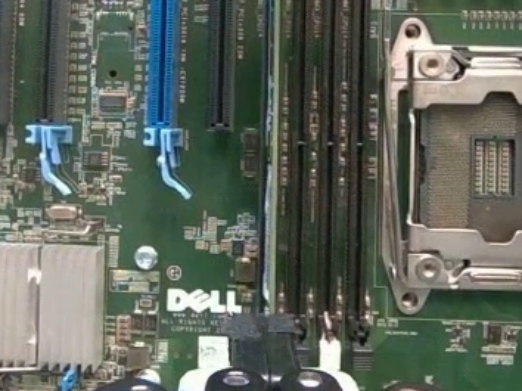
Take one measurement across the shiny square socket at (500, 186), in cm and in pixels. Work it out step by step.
Real span ≈ 8.4 cm
Opposite edges: (498, 290), (505, 47)
Apparent span = sqrt((505 - 498)^2 + (290 - 47)^2) = 243 px
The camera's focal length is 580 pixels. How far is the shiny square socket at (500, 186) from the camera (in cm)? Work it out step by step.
Depth = focal length * real span / apparent span = 580 * 8.4 / 243 = 20.0 cm
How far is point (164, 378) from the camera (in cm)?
20.8
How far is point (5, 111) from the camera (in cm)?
20.8
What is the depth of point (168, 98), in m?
0.203
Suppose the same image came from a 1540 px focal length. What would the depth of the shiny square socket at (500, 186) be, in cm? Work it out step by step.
Depth = focal length * real span / apparent span = 1540 * 8.4 / 243 = 53.2 cm
